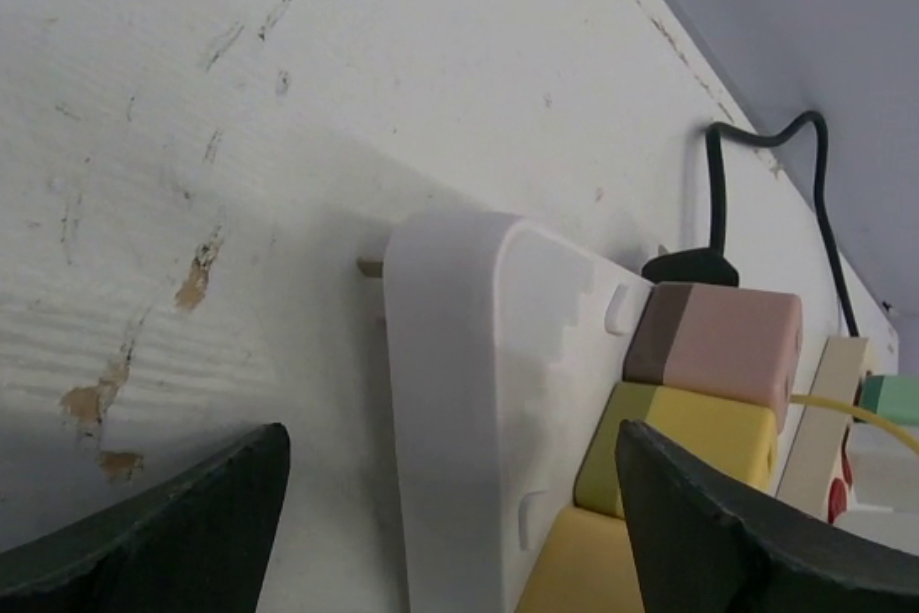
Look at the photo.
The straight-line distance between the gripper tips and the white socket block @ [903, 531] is 335 millimeters.
